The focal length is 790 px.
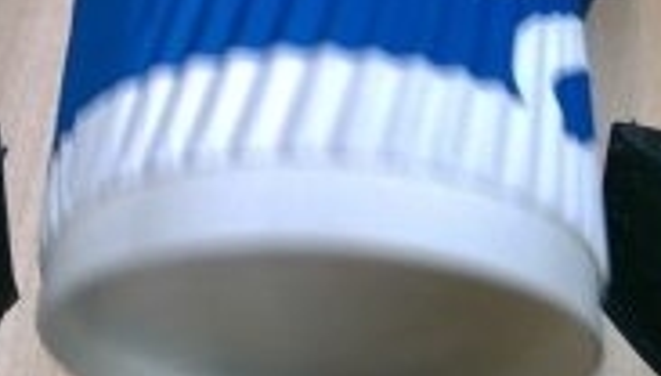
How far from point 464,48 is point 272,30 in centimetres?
1.8

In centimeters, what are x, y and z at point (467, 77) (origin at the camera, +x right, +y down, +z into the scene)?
(1.3, -1.0, 7.6)

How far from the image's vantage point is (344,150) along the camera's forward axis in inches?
2.75

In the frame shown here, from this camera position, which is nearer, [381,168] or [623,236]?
[381,168]

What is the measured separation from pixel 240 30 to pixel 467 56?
2.2cm

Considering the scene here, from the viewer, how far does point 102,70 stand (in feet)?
0.257

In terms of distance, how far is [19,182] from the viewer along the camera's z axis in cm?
17.0

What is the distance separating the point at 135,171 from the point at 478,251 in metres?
0.032

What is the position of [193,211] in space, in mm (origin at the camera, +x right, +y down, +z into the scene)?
(-12, 2, 70)

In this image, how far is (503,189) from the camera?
75 millimetres

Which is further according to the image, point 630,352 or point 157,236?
point 630,352

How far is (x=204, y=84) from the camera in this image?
72 millimetres

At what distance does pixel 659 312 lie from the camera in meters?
0.092

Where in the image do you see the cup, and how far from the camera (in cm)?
[319,52], 7.2 cm

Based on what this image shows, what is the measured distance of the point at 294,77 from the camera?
0.071m

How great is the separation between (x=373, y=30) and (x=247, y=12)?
0.012 metres

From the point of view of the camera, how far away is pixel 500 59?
0.256 ft
